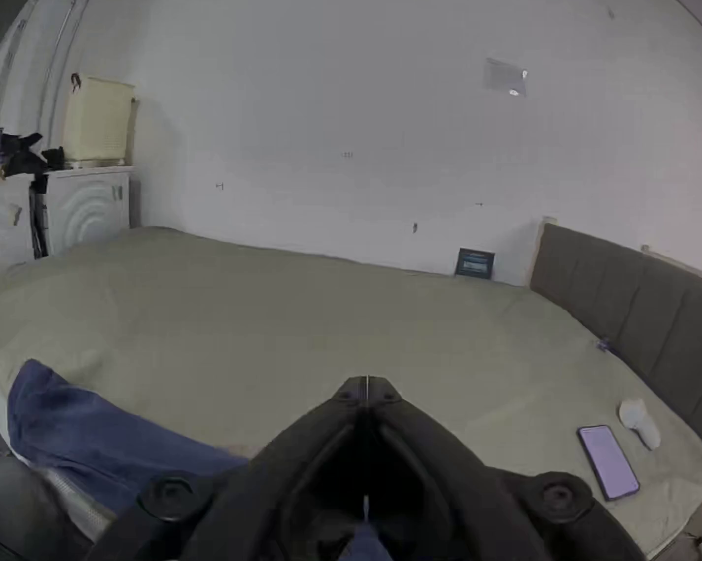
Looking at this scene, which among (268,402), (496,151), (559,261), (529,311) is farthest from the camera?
(496,151)

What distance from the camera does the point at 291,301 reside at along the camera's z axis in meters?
0.750

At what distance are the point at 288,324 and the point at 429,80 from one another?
1129 mm

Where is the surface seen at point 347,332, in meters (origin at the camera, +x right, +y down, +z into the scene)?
(-0.009, 0.118, 0.635)

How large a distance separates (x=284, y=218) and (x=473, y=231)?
872 mm

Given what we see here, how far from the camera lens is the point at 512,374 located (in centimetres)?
50.0

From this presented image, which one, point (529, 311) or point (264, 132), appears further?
point (264, 132)

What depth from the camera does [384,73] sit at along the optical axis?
3.252 ft

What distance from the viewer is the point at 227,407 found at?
37.5 centimetres

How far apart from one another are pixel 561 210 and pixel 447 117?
0.699 meters

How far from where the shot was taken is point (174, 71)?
1077mm

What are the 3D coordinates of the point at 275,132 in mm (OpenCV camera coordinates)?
(-356, -672, 1140)

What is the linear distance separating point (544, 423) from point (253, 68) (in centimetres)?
165.6

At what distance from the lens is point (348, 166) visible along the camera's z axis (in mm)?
1149

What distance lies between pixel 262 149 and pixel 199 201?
444 mm

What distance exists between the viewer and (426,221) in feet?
3.873

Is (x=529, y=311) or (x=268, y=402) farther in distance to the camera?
(x=529, y=311)

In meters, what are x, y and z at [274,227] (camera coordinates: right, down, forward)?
(-0.364, -0.244, 1.278)

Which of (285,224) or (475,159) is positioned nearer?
(475,159)

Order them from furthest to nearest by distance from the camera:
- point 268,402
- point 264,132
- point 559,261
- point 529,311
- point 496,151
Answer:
point 264,132 > point 496,151 > point 559,261 > point 529,311 > point 268,402

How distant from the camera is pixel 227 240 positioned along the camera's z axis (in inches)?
52.51

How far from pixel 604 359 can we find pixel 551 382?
216 mm

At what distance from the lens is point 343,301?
0.803 meters
